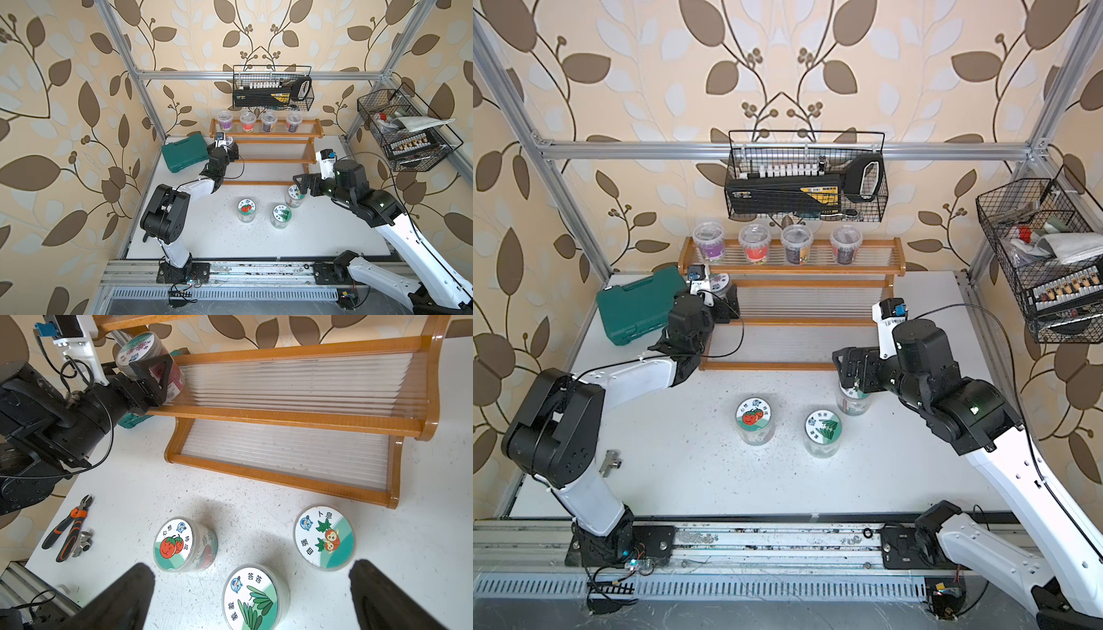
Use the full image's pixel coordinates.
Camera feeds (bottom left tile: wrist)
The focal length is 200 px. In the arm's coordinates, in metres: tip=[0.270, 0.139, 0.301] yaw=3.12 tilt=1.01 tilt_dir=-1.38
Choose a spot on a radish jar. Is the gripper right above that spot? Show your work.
Radish jar: pixel (324, 536)
Where the gripper would land: (304, 580)
Error right in the picture ≈ 0.040 m
Error up in the picture ≈ 0.049 m
Picture right, in the arm's axes = (cos(yaw), sin(yaw)) = (cos(3.12), sin(3.12)) = (-1.000, 0.022)
Picture up, in the arm's axes = (-sin(yaw), cos(yaw)) = (-0.022, -1.000)
Move = error right · picture right + error up · picture up = 0.040 · (-1.000, 0.022) + 0.049 · (-0.022, -1.000) = (-0.041, -0.048) m
Goal = tip + move = (0.270, 0.139) + (-0.041, -0.048) = (0.229, 0.091) m
Length of the move = √((-0.041)² + (-0.048)²) = 0.063 m
Lined up (within 0.02 m)? 0.063 ≥ 0.02, so no
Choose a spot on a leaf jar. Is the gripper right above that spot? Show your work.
Leaf jar: pixel (250, 602)
Where the gripper would land: (304, 580)
Error right in the picture ≈ -0.065 m
Error up in the picture ≈ -0.024 m
Picture right, in the arm's axes = (cos(yaw), sin(yaw)) = (cos(3.12), sin(3.12)) = (-1.000, 0.022)
Picture up, in the arm's axes = (-sin(yaw), cos(yaw)) = (-0.022, -1.000)
Move = error right · picture right + error up · picture up = -0.065 · (-1.000, 0.022) + (-0.024) · (-0.022, -1.000) = (0.066, 0.023) m
Goal = tip + move = (0.270, 0.139) + (0.066, 0.023) = (0.336, 0.162) m
Length of the move = √(0.066² + 0.023²) = 0.070 m
Lined up (within 0.02 m)? 0.070 ≥ 0.02, so no
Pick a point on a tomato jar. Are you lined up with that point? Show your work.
Tomato jar: pixel (173, 546)
Where the gripper would land: (304, 580)
Error right in the picture ≈ -0.201 m
Error up in the picture ≈ 0.047 m
Picture right, in the arm's axes = (cos(yaw), sin(yaw)) = (cos(3.12), sin(3.12)) = (-1.000, 0.022)
Picture up, in the arm's axes = (-sin(yaw), cos(yaw)) = (-0.022, -1.000)
Move = error right · picture right + error up · picture up = -0.201 · (-1.000, 0.022) + 0.047 · (-0.022, -1.000) = (0.200, -0.051) m
Goal = tip + move = (0.270, 0.139) + (0.200, -0.051) = (0.470, 0.088) m
Length of the move = √(0.200² + (-0.051)²) = 0.206 m
Lined up (within 0.02 m)? 0.206 ≥ 0.02, so no
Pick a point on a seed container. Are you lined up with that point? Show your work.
Seed container: pixel (137, 351)
Where the gripper would land: (304, 580)
Error right in the picture ≈ -0.214 m
Error up in the picture ≈ 0.314 m
Picture right, in the arm's axes = (cos(yaw), sin(yaw)) = (cos(3.12), sin(3.12)) = (-1.000, 0.022)
Picture up, in the arm's axes = (-sin(yaw), cos(yaw)) = (-0.022, -1.000)
Move = error right · picture right + error up · picture up = -0.214 · (-1.000, 0.022) + 0.314 · (-0.022, -1.000) = (0.207, -0.319) m
Goal = tip + move = (0.270, 0.139) + (0.207, -0.319) = (0.477, -0.180) m
Length of the move = √(0.207² + (-0.319)²) = 0.380 m
Lined up (within 0.02 m)? 0.380 ≥ 0.02, so no
